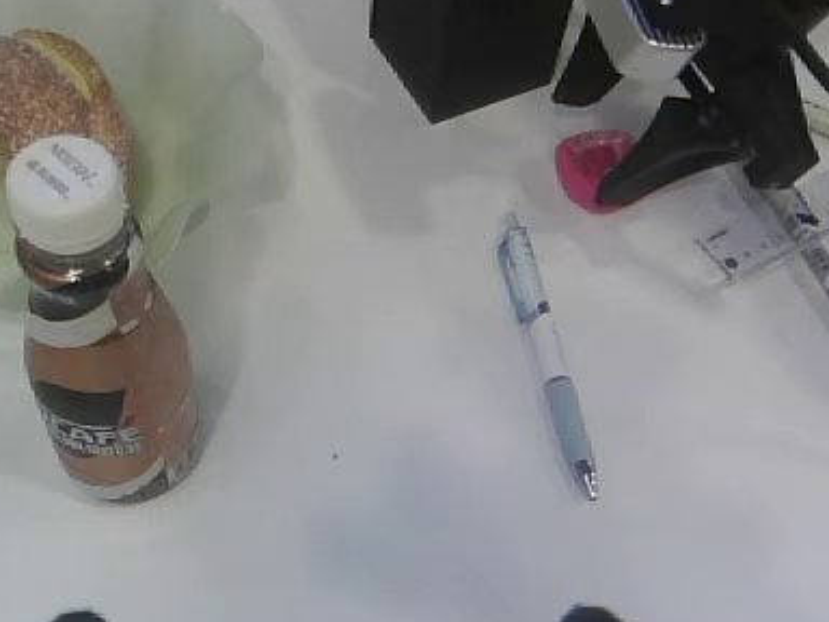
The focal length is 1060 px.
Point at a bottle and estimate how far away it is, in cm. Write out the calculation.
Location: (106, 355)
Endpoints: (26, 342), (165, 296)
Span in pixels = sqrt((165 - 26)**2 + (342 - 296)**2) = 146 px
True span ~ 4.7 cm
Depth = focal length * true span / span in pixels = 1060 * 4.7 / 146 = 34.1 cm
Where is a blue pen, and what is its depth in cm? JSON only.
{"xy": [514, 245], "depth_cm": 48.6}
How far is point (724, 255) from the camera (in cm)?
49.7
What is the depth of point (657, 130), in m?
0.46
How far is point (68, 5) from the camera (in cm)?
51.8
